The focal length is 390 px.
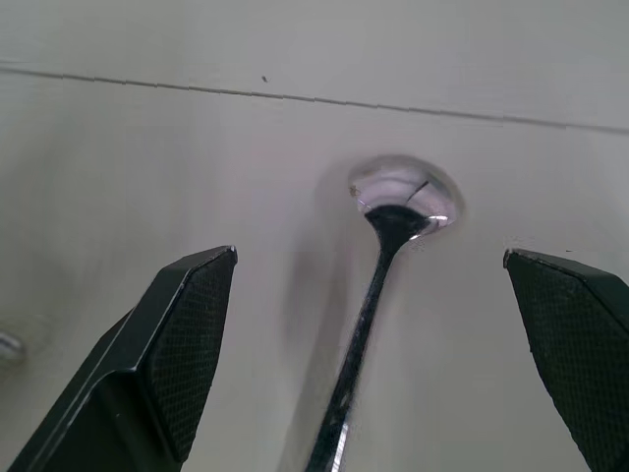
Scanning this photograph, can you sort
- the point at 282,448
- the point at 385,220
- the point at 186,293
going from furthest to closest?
the point at 385,220
the point at 282,448
the point at 186,293

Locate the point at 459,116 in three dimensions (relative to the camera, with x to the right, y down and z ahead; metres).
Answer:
(0.066, -0.052, 0.169)

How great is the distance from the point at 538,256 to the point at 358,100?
11.1cm

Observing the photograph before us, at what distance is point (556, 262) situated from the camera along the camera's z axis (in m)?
0.084

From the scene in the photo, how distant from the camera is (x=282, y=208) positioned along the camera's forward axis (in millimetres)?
146

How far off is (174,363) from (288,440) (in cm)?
5.5

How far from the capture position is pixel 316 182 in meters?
0.152

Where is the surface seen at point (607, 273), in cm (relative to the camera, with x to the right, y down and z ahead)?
(5.7, 0.7, 7.3)

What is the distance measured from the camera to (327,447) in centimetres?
10.3

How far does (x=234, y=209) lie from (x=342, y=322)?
5.8cm

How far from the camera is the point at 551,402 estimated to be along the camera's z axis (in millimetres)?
84

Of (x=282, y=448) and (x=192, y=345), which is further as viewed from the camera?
(x=282, y=448)

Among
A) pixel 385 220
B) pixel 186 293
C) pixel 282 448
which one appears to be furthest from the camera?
pixel 385 220

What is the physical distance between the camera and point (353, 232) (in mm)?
140

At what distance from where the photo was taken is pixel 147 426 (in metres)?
0.061

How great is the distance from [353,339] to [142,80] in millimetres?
150

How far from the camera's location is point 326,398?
11.1cm

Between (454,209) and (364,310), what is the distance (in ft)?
0.172

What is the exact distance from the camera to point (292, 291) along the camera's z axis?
129mm

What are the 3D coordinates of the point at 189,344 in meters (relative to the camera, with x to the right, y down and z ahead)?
(-0.022, 0.020, 0.071)

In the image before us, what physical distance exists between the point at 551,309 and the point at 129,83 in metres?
0.186

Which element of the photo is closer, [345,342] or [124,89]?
[345,342]

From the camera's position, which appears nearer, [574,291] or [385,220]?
[574,291]
